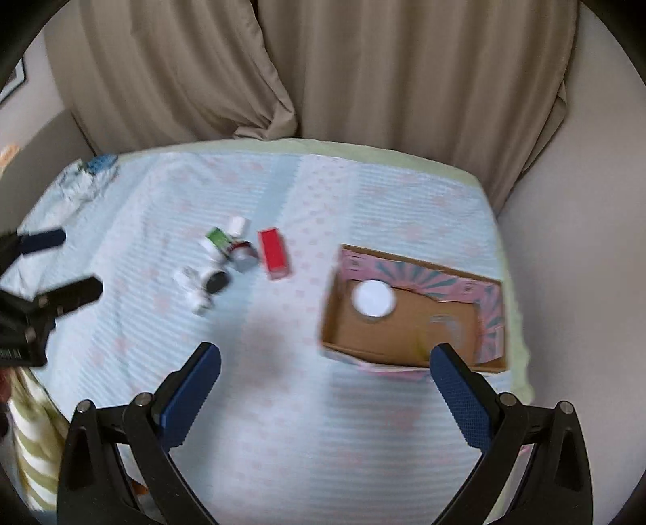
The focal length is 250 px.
[INFO] depth of the red box: 19 in
[INFO] cardboard box pixel: (331, 311)
[INFO] dist pixel (310, 323) to pixel (426, 110): 29 in
[INFO] white-lidded jar position in the image: (374, 299)
